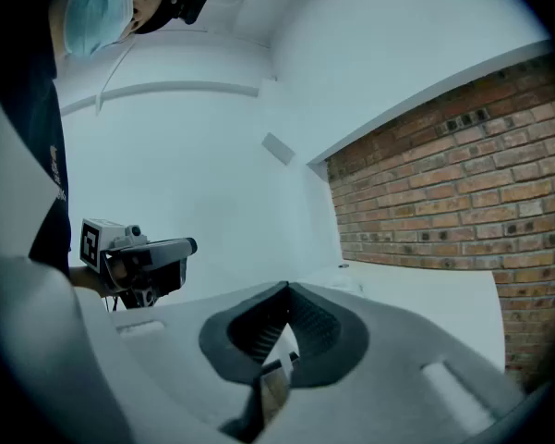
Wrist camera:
[request] If I'm looking through this camera, how far away is the spot at (185, 182)? Use centimetres. Say it as you would aloud.
[reply] Seventy-one centimetres.
[request] If I'm looking through this camera, how far away is the spot at (331, 94)? Use centimetres. Say it as you would aloud.
[reply] Fifty-six centimetres.
[request] If I'm looking through this camera, how far away is the spot at (361, 252)? Use centimetres. Say it as you would aloud.
[reply] Seventy-five centimetres.
[request] If I'm looking through this camera, how far away is the spot at (189, 178)? Use centimetres. Say it as you would aloud.
[reply] Seventy-two centimetres.
[request] If I'm looking through this camera, how far away is the spot at (283, 259)? Use centimetres. Say it as you would aloud.
[reply] Eighty-six centimetres.
[request] If I'm looking through this camera, how far away is the spot at (359, 164)? Use centimetres. Say it as you would aloud.
[reply] Sixty-seven centimetres.
